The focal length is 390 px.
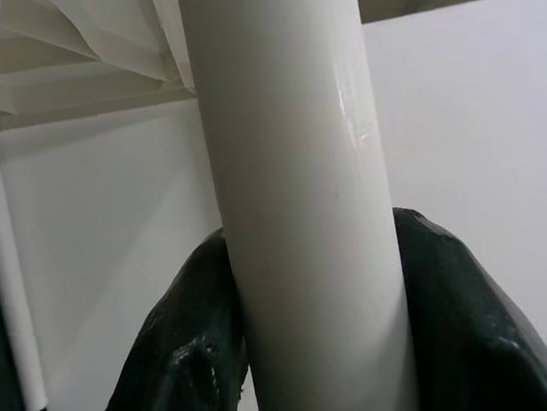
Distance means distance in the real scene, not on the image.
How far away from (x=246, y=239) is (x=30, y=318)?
0.630 metres

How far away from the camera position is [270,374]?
69 mm

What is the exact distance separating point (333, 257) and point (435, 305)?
0.058 feet

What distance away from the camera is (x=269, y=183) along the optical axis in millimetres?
62

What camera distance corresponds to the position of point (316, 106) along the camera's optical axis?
6.1 cm

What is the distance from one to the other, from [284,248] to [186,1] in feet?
0.145

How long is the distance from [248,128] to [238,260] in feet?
0.074

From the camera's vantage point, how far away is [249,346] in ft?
0.232

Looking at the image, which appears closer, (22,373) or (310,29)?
(310,29)

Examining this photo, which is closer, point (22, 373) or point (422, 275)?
point (422, 275)

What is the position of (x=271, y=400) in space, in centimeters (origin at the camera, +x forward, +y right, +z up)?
(7.0, 0.0, -3.4)

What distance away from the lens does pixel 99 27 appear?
0.284 m

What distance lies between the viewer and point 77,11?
0.841ft

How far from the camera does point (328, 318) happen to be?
6.3 centimetres

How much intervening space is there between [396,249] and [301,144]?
25 millimetres

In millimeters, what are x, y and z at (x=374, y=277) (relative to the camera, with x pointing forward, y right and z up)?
(63, 16, -12)

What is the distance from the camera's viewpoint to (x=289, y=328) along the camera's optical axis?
2.54 inches

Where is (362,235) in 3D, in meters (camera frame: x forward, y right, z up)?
(0.063, 0.015, -0.005)

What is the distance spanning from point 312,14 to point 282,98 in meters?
0.014

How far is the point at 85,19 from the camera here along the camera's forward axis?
0.268 meters
